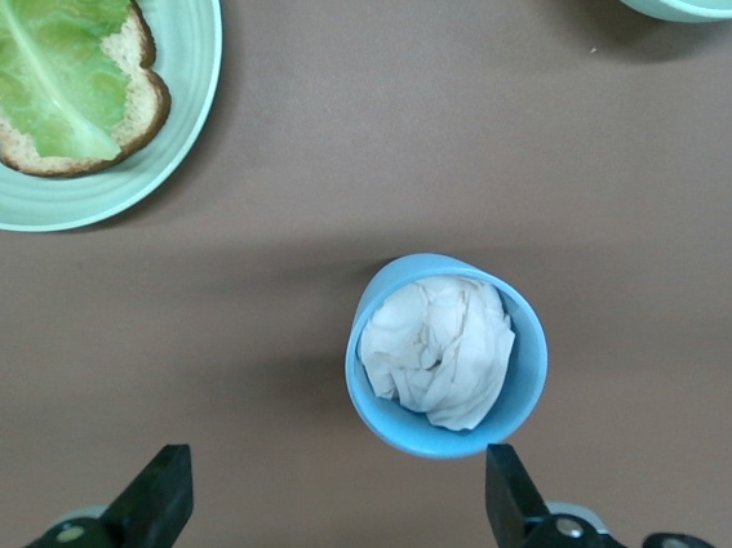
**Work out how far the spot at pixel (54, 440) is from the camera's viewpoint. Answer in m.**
about 0.305 m

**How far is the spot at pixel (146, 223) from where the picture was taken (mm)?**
about 282 mm

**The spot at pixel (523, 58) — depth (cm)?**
about 27.2 cm

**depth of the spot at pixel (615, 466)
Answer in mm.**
about 321 mm

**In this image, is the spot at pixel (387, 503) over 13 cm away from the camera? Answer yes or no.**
yes

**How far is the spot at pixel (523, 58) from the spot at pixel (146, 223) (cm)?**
about 23.0 cm

